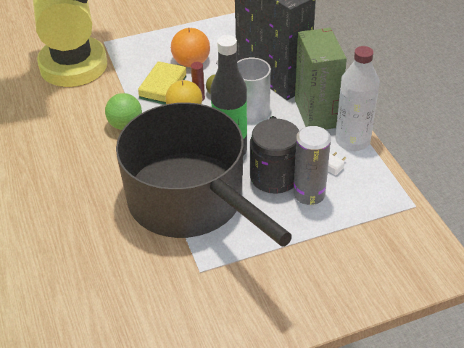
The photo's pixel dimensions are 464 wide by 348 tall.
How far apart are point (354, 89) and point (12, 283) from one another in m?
0.62

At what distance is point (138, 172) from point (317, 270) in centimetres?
35.9

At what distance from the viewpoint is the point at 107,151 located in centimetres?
132.5

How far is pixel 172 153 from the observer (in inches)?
51.32

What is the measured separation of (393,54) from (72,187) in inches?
78.38

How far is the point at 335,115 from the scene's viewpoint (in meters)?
1.33

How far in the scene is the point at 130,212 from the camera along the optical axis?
1.21 metres

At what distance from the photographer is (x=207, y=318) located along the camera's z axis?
107.2cm

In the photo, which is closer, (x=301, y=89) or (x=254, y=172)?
(x=254, y=172)

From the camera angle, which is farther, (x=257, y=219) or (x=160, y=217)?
(x=160, y=217)

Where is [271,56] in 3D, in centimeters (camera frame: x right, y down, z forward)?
(7.4, -21.9, 137.9)

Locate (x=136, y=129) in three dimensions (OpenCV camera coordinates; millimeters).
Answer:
(-157, -74, 1221)

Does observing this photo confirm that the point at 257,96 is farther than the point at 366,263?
Yes

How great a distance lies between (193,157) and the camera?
130.0cm

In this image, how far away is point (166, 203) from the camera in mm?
1118

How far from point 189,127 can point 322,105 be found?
0.787 ft

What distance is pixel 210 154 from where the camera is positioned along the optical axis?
51.00 inches
